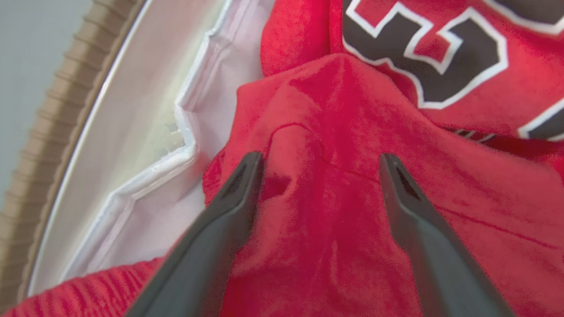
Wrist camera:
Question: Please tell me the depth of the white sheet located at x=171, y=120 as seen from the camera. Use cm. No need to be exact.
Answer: The range from the camera to the white sheet located at x=171, y=120 is 13 cm.

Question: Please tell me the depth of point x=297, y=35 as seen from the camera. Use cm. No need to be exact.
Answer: The range from the camera to point x=297, y=35 is 13 cm.

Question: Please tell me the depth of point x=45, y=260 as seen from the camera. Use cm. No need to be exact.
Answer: The range from the camera to point x=45, y=260 is 10 cm.

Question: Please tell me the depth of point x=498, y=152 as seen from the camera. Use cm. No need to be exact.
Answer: The range from the camera to point x=498, y=152 is 10 cm.

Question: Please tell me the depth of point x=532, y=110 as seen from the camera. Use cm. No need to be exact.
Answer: The range from the camera to point x=532, y=110 is 9 cm.

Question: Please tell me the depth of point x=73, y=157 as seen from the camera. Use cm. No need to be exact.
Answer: The range from the camera to point x=73, y=157 is 10 cm.

